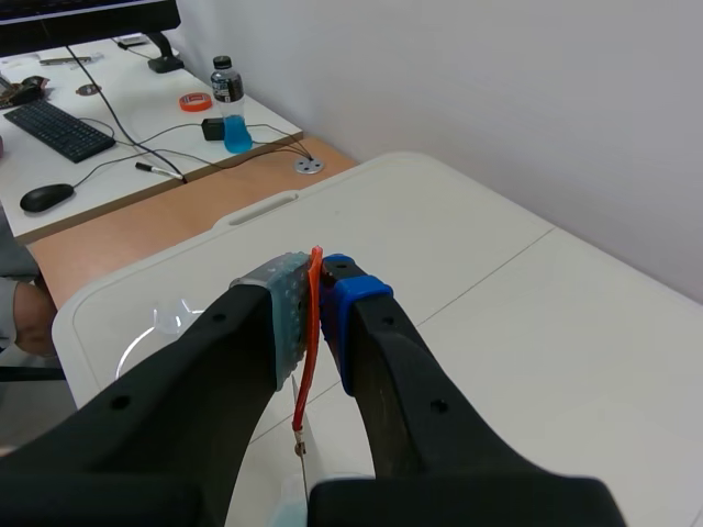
(1) depth of the spot at (330, 156)
A rough figure will do.
Solution: 108 cm
(2) Work out which of the spot at (649, 114) and the spot at (99, 146) is closer to the camera.
Solution: The spot at (649, 114)
(3) Is it the case that the spot at (636, 205) lies farther from the camera than the spot at (88, 278)?
Solution: Nope
(4) What depth would a depth sensor at the camera report for the spot at (100, 410)? A rough figure will do.
Solution: 6 cm
(5) please estimate depth for the spot at (529, 416)
A rough figure will do.
Solution: 38 cm
